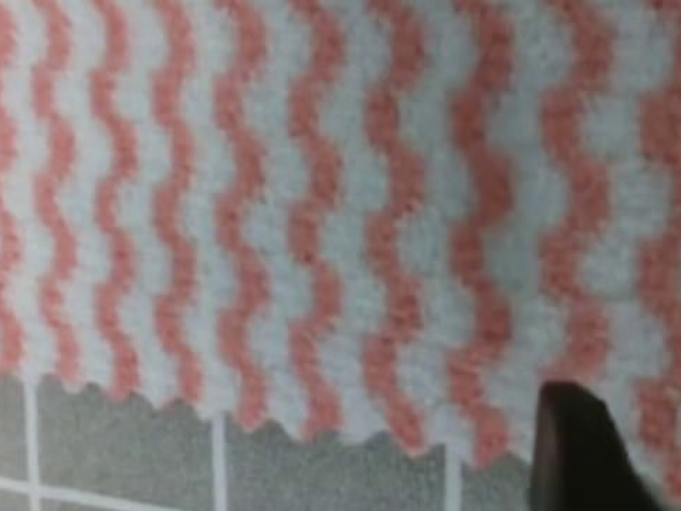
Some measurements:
The spot at (x=502, y=311) has a depth from the camera of 0.14 metres.
Between the spot at (x=556, y=121) and the spot at (x=288, y=240), the lens is nearest to the spot at (x=556, y=121).
Taking depth into account, the spot at (x=352, y=114) and the spot at (x=502, y=311) are 0.04 metres apart.
The spot at (x=325, y=406) lies at roughly 0.16 metres from the camera.
Looking through the camera, the spot at (x=352, y=114) is about 0.15 metres away.
